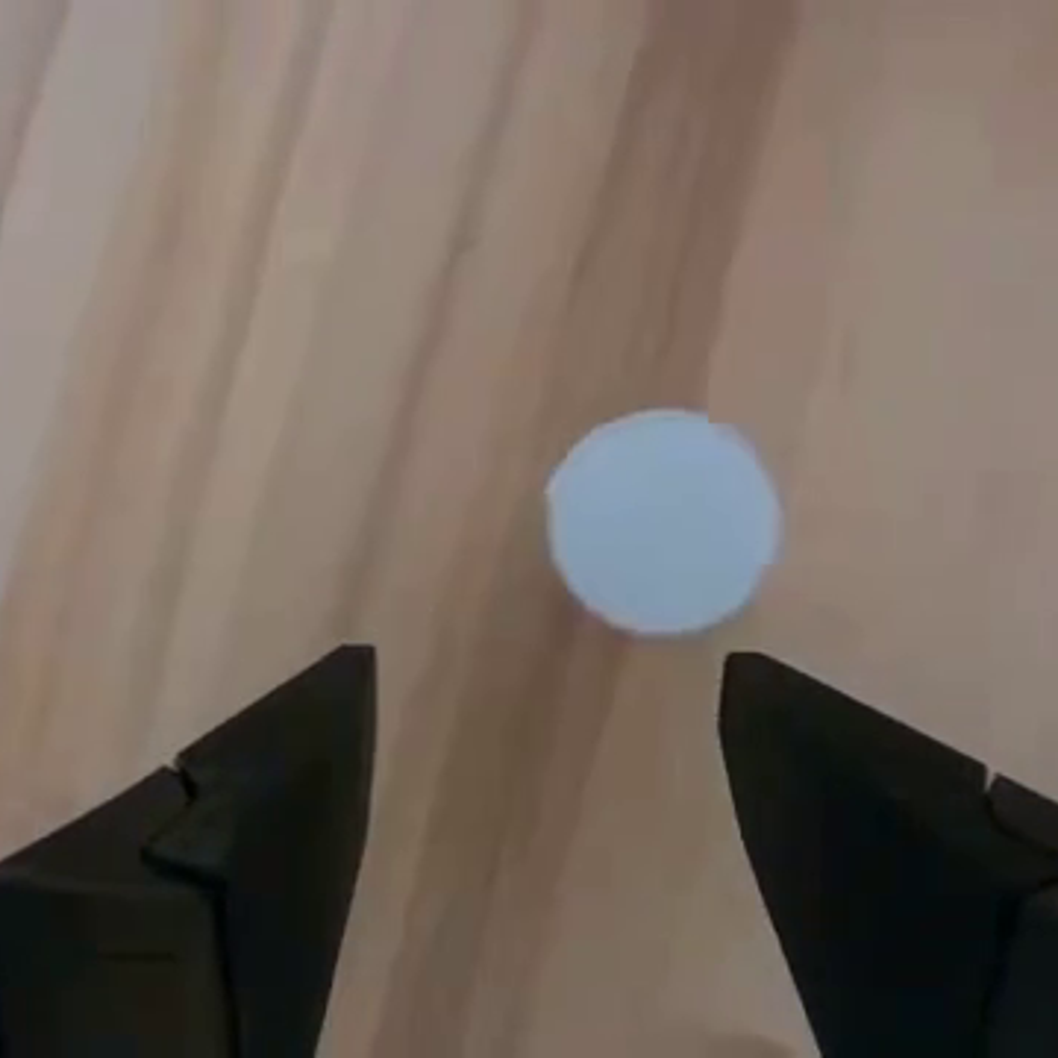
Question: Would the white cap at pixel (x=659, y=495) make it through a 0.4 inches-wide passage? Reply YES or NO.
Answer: NO.

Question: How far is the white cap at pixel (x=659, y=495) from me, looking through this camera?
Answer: I'd estimate 0.108 metres.

